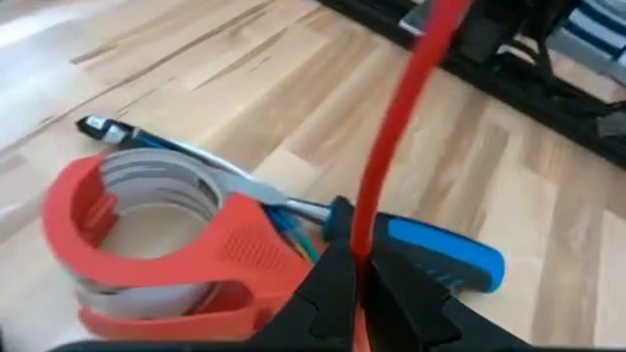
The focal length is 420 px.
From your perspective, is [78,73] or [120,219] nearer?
[120,219]

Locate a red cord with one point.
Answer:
(364, 215)

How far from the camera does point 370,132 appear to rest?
1.203 ft

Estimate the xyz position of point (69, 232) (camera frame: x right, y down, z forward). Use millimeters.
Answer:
(-108, 25, 182)

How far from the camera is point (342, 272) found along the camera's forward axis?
81 millimetres

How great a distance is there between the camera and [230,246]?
0.641 ft

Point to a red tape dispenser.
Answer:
[171,255]

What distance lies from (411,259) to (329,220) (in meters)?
0.058

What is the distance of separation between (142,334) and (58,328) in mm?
59

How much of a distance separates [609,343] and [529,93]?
25.5 centimetres

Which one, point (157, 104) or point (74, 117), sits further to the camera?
point (157, 104)

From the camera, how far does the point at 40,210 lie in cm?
24.6

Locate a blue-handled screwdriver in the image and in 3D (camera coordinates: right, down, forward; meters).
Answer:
(441,247), at (0.081, 0.045, 0.263)

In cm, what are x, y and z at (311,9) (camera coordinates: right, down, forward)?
(-0.3, -18.8, 47.8)

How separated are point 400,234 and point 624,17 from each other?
10.205 ft

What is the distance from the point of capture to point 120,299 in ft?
0.593

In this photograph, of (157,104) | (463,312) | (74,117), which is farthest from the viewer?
(157,104)

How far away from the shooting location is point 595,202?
0.385m

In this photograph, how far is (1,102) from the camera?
0.288m

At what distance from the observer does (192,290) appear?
0.622 feet
